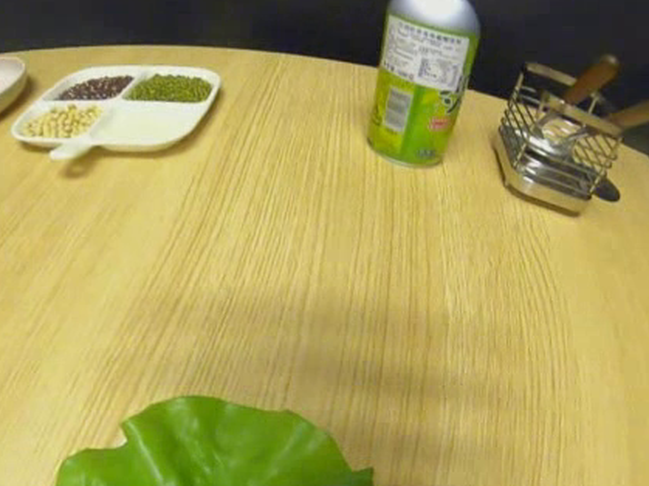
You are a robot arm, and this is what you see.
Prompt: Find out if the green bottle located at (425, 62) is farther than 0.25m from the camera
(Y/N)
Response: Y

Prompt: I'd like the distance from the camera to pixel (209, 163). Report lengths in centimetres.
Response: around 36.0cm

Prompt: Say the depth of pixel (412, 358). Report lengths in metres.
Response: around 0.253m

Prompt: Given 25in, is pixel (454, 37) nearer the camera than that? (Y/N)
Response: Y

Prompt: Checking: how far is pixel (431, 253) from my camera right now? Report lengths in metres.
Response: around 0.313m

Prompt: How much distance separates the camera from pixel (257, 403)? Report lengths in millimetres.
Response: around 222mm

